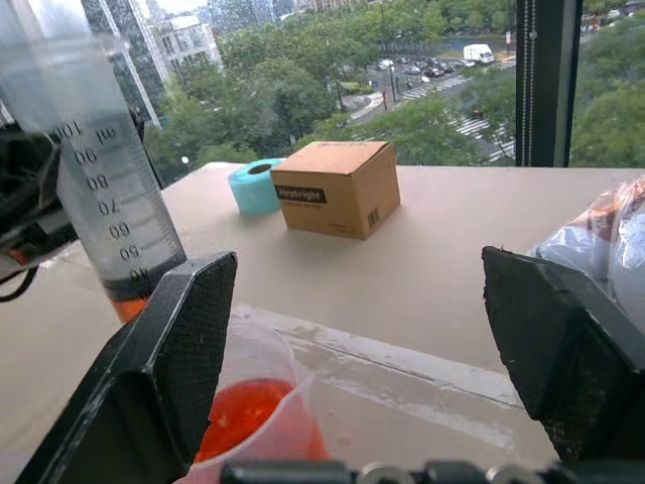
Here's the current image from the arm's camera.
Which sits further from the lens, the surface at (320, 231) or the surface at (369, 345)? The surface at (320, 231).
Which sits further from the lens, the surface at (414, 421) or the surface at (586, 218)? The surface at (586, 218).
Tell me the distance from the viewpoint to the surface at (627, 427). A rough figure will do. 6 cm.
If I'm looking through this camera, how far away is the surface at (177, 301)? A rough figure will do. 7 cm.
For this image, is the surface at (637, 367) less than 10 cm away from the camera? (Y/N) Y.
